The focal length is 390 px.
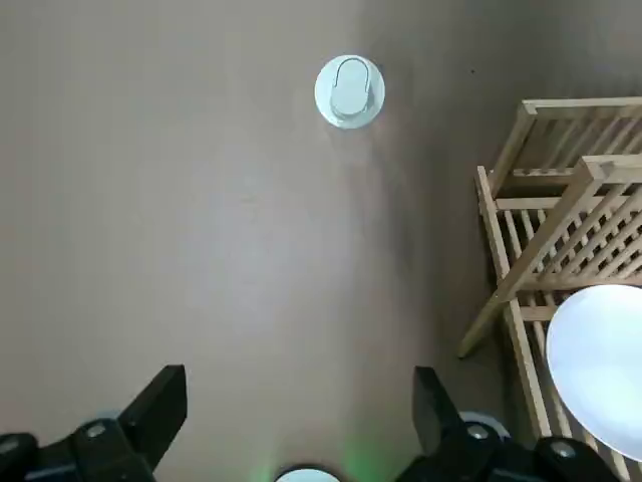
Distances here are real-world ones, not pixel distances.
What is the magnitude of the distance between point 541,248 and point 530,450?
0.308 meters

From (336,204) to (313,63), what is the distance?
0.643 ft

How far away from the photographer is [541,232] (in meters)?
0.359

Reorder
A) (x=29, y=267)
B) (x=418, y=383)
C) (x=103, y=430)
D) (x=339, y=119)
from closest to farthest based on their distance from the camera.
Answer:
(x=103, y=430) < (x=418, y=383) < (x=339, y=119) < (x=29, y=267)

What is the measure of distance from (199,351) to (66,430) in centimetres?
29.5

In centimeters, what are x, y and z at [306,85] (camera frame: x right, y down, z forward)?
(-2.3, -22.2, 53.6)

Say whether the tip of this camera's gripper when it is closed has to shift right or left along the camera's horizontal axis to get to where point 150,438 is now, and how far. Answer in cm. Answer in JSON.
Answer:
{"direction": "left", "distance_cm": 4.2}

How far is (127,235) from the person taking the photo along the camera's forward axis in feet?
1.954

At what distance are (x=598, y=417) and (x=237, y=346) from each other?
49.3cm

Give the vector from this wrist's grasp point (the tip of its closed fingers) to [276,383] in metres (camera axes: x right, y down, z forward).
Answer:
(-0.070, 0.179, 0.497)

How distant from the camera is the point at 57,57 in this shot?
532mm

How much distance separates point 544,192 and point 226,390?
0.583 m

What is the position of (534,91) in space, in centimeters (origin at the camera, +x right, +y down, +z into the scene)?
(29.1, -21.3, 53.1)

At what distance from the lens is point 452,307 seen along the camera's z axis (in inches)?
24.12

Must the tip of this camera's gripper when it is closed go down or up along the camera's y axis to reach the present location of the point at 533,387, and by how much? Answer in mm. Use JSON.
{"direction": "down", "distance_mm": 99}

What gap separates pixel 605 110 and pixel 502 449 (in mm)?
470

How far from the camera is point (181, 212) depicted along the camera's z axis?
585 millimetres

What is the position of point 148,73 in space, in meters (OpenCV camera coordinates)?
(-0.241, -0.240, 0.536)

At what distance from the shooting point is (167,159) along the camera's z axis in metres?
0.565

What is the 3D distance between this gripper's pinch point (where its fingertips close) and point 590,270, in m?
0.405

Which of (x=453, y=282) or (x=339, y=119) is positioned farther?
(x=453, y=282)

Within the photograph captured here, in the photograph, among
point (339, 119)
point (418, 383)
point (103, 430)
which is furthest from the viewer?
point (339, 119)

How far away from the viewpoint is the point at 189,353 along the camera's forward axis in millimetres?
645

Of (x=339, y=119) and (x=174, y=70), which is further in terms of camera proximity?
(x=174, y=70)

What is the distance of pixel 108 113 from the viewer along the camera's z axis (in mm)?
550

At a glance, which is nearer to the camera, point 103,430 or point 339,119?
point 103,430

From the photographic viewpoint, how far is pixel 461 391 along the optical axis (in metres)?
0.645
